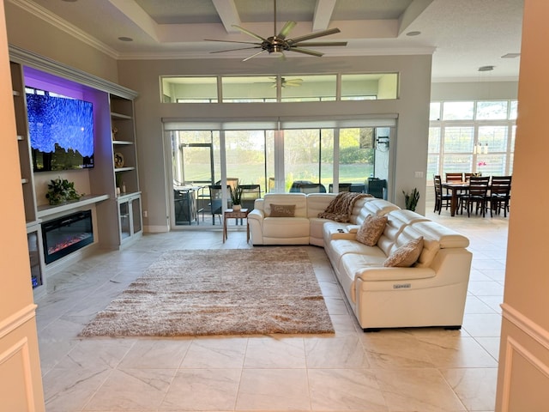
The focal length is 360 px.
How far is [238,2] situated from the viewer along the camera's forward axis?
5355 mm

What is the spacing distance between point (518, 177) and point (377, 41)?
555cm

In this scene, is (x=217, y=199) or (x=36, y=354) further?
(x=217, y=199)

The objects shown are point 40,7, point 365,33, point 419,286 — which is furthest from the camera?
point 365,33

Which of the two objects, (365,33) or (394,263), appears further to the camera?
(365,33)

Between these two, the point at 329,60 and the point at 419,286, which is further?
the point at 329,60

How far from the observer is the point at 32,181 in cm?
396

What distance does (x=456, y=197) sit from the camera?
8805 mm

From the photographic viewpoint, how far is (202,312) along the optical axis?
356 cm

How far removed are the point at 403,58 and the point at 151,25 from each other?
4.62 m

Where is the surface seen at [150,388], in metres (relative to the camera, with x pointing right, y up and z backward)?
(-0.86, -1.26, -2.46)

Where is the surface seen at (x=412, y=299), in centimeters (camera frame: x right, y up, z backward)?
(121, -82, -312)

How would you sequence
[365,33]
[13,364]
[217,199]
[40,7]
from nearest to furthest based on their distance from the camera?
[13,364] < [40,7] < [365,33] < [217,199]

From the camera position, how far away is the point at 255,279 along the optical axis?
14.6 feet

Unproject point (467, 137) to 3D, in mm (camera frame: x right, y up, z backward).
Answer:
(5590, 1980, -10320)

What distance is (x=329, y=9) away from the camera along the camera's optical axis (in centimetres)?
519

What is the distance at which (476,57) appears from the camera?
750 centimetres

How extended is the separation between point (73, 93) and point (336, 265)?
4.69 m

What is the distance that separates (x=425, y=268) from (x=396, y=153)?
441 cm

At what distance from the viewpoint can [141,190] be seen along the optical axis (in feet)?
24.0

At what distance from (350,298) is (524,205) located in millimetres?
2073

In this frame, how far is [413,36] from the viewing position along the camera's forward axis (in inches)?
239

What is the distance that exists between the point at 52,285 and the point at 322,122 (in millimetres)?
5329
